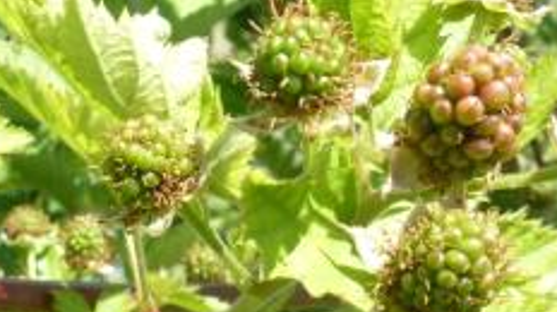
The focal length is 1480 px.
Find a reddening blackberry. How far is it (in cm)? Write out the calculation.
Location: (466, 114)
Opposite edges: (423, 178), (510, 51)
Span in the image = sqrt((510 - 423)^2 + (178 - 51)^2) = 154 px
Actual span: about 2.2 cm
Depth = focal length * actual span / span in the image = 1480 * 2.2 / 154 = 21.1 cm
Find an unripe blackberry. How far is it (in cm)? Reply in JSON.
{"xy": [445, 270], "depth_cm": 21.5}
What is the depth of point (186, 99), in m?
0.226
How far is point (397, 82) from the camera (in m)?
0.226
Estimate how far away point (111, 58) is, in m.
0.217
